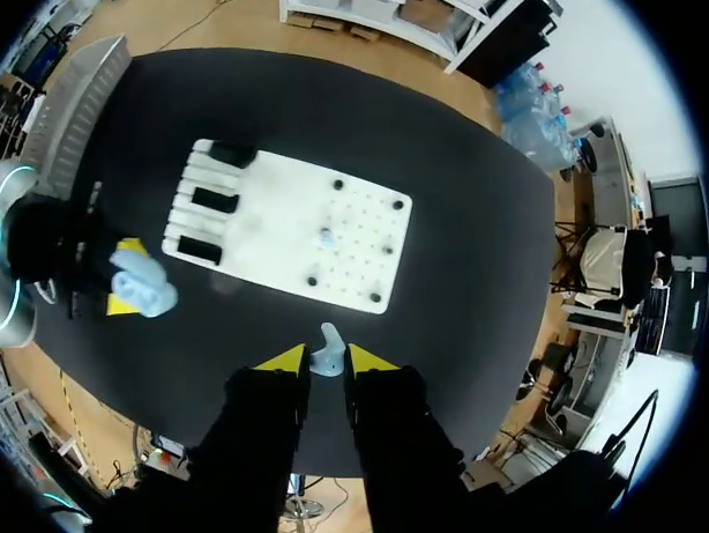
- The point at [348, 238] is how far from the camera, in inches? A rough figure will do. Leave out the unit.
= 11
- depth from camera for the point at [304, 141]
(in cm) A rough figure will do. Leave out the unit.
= 28
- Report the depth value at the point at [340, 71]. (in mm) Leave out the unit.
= 281
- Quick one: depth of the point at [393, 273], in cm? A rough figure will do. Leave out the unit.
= 31
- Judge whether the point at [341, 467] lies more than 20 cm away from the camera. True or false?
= true
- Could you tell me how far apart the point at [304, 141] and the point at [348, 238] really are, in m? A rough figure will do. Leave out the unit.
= 0.14
